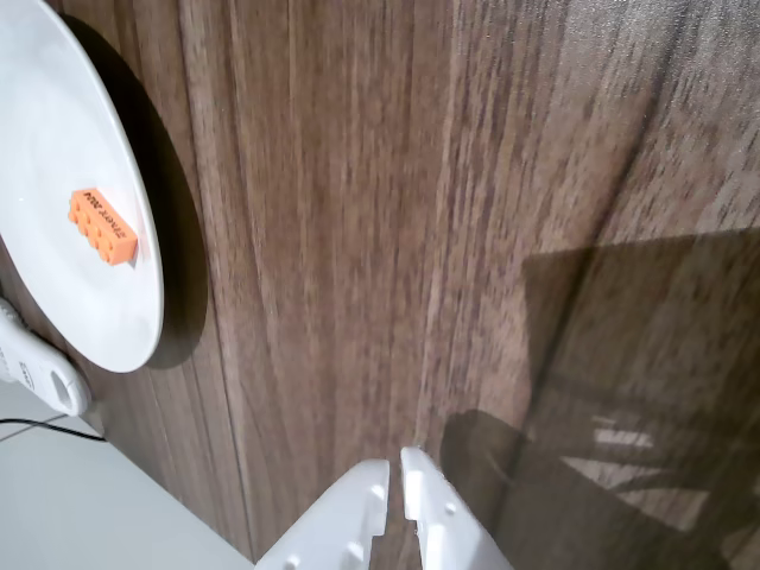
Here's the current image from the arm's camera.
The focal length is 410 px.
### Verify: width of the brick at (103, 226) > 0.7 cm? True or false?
True.

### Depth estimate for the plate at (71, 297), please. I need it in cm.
Approximately 28 cm.

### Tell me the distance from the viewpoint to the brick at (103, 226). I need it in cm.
Approximately 20 cm.

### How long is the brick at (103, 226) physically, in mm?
Approximately 42 mm.

